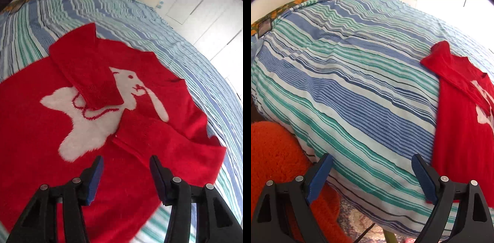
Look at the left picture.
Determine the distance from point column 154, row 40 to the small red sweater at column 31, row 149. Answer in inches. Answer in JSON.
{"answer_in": 23.5}
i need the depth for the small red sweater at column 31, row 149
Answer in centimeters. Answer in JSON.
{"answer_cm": 9.9}
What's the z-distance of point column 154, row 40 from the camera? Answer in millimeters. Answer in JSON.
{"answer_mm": 432}
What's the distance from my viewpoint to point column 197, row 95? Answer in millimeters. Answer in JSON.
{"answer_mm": 311}
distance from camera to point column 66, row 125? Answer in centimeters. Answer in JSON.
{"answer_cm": 13.3}
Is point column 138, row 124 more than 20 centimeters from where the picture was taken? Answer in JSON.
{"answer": false}
